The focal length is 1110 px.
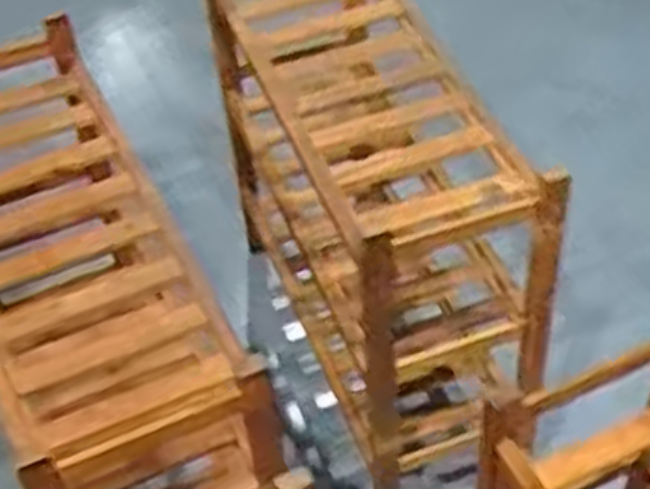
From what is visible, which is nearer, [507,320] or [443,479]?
[507,320]

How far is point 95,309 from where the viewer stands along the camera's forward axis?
4.679 ft

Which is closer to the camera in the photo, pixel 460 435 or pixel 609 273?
pixel 460 435

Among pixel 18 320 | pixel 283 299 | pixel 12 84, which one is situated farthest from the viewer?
pixel 283 299

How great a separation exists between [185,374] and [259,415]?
0.177 meters

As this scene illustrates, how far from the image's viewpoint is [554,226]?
4.602 feet

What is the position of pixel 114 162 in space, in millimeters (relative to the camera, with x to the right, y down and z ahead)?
(-285, -109, 1558)

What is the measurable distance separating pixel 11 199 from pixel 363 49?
571mm

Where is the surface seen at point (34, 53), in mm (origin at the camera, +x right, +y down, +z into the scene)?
(-395, -258, 1584)

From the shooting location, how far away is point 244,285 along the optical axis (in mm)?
2412

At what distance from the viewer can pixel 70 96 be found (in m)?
1.592

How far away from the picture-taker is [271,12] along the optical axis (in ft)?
5.882

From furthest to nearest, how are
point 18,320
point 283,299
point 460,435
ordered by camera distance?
point 283,299, point 460,435, point 18,320

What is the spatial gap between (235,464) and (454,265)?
457mm

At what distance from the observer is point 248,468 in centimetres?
142.3

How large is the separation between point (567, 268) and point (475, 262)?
0.799 m

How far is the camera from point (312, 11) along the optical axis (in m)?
1.777

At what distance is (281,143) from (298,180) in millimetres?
88

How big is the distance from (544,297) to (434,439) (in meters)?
0.347

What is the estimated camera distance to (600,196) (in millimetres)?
2484

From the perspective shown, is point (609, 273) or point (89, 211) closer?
point (89, 211)

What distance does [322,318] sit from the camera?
1967 mm

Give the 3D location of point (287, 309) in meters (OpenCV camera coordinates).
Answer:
(-0.074, 0.134, 2.275)
